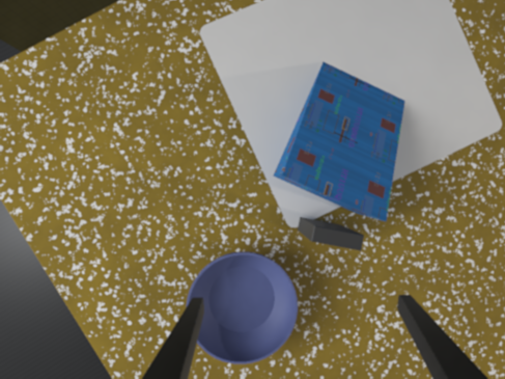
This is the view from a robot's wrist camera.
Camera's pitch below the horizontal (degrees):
87
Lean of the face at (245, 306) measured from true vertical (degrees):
90
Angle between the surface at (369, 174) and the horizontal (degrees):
29
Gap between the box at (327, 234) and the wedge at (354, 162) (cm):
2.2
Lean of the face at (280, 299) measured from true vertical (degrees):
54
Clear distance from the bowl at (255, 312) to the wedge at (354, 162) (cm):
9.3
